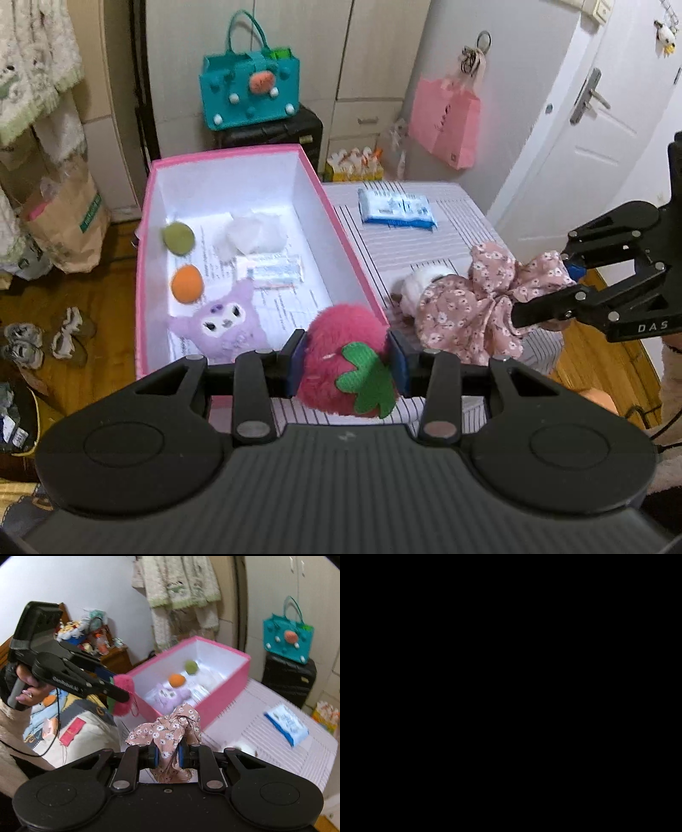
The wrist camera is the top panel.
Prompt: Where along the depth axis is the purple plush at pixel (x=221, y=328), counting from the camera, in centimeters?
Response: approximately 30.1 centimeters

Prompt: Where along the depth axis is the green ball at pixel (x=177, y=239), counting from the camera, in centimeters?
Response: approximately 37.4 centimeters

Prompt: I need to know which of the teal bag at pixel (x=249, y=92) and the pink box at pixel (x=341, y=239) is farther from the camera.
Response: the teal bag

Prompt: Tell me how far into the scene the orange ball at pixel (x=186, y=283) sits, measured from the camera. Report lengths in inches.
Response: approximately 13.1 inches

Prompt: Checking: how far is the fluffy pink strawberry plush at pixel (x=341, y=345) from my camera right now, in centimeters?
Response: approximately 13.9 centimeters

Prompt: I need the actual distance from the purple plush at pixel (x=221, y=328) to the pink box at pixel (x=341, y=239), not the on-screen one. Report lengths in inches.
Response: approximately 6.0 inches

